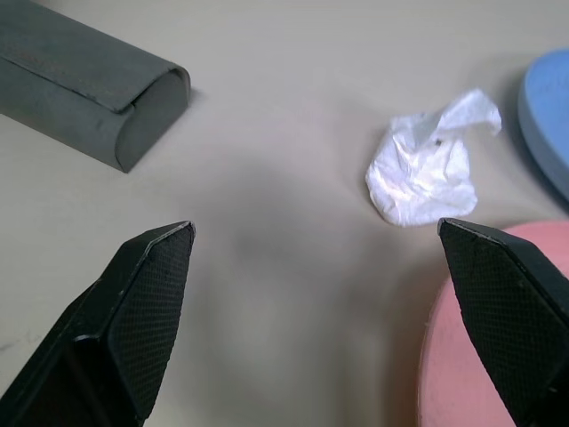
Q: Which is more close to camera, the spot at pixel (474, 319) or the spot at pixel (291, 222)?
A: the spot at pixel (474, 319)
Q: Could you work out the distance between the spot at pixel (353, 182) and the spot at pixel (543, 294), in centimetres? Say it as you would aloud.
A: thirteen centimetres
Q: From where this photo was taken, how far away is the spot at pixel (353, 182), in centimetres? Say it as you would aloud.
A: nineteen centimetres
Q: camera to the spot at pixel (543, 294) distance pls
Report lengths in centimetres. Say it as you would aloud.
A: six centimetres
